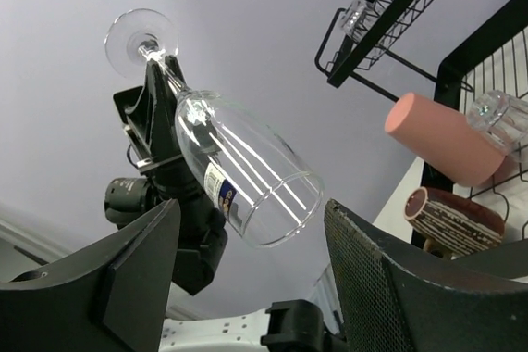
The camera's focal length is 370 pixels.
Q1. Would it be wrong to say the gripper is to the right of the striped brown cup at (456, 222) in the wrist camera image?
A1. Yes.

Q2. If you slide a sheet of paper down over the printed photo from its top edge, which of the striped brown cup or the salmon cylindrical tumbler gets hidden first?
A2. The salmon cylindrical tumbler.

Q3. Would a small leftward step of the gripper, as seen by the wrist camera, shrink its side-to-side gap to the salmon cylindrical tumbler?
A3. No.

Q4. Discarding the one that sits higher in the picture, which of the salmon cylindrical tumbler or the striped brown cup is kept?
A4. The striped brown cup.

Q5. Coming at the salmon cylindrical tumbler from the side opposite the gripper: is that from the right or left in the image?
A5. Right.

